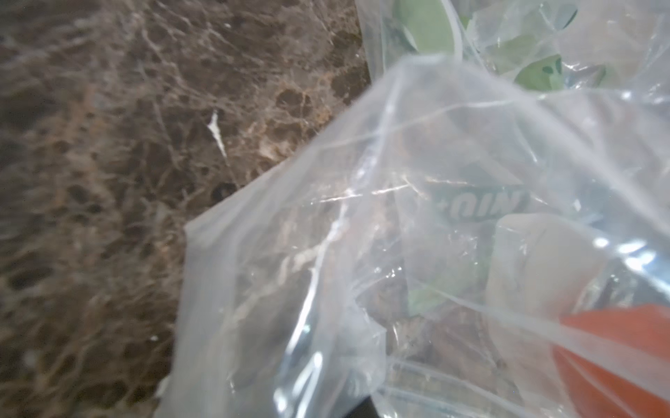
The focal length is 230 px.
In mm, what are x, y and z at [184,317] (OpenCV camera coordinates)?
(-50, 34, 79)

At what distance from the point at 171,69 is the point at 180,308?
8.4 cm

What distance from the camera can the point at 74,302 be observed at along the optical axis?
0.066 meters

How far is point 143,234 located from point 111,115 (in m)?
0.039

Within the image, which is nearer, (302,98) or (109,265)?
(109,265)

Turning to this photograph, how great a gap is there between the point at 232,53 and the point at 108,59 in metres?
0.044

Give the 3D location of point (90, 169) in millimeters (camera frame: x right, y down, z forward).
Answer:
(-76, -11, 73)

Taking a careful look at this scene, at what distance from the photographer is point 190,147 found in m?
0.089

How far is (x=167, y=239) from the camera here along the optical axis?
3.15 inches

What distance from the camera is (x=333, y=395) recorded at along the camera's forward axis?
0.067 metres

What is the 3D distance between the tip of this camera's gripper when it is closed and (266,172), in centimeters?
7.2

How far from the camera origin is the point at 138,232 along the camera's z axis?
7.6cm

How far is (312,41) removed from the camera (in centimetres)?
13.2

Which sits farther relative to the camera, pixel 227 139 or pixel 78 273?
pixel 227 139

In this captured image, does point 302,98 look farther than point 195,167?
Yes

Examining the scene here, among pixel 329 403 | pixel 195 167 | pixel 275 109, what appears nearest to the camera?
pixel 329 403

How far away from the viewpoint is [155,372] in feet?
0.236

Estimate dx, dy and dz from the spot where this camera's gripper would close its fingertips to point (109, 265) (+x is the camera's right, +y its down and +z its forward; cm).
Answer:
(-6.8, -3.4, -2.4)

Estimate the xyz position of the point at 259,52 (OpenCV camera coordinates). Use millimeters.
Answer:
(-35, -71, 113)

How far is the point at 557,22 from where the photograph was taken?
18.3 centimetres

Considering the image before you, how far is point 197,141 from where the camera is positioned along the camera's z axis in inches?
3.57

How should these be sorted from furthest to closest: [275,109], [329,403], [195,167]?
1. [275,109]
2. [195,167]
3. [329,403]

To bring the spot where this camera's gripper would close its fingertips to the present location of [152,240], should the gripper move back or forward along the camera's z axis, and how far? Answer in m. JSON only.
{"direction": "back", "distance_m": 0.017}

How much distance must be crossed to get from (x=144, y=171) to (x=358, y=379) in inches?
3.78

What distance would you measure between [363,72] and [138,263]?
147mm

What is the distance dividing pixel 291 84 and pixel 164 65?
0.173 feet
